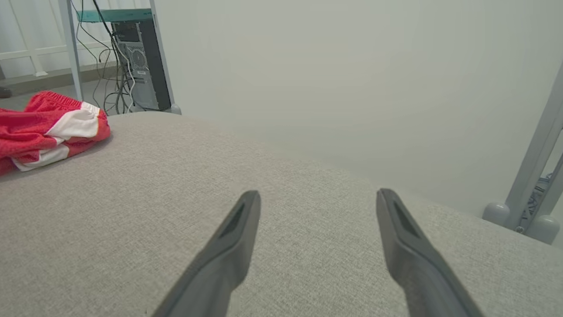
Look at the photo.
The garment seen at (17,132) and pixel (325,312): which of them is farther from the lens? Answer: the garment seen at (17,132)
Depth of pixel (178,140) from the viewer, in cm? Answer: 40.7 cm
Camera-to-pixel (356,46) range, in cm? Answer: 52.8 cm
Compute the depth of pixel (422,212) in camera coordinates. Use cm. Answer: 25.8 cm
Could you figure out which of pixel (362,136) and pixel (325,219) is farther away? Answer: pixel (362,136)
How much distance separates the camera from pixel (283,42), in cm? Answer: 62.9 cm
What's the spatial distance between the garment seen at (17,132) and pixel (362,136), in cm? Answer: 51.8 cm
